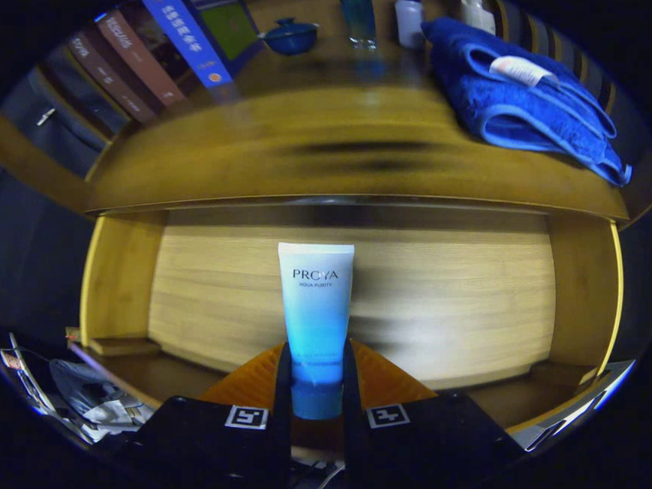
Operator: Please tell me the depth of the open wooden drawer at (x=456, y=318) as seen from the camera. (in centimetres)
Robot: Estimated at 20.0 cm.
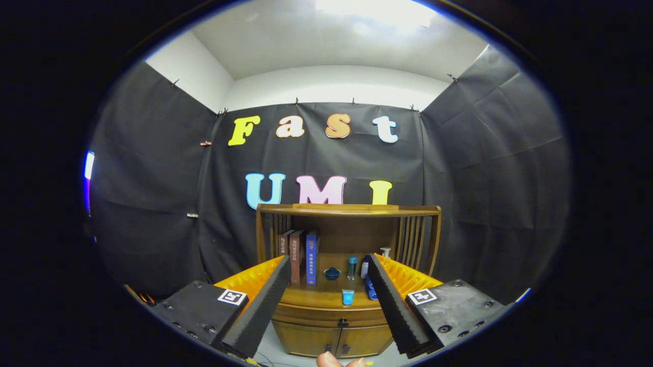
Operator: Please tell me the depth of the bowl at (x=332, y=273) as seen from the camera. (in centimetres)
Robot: Estimated at 64.1 cm.
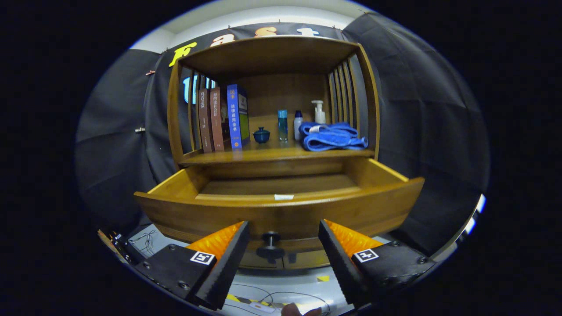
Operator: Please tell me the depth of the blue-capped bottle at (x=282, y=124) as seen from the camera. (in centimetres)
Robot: Estimated at 53.1 cm.
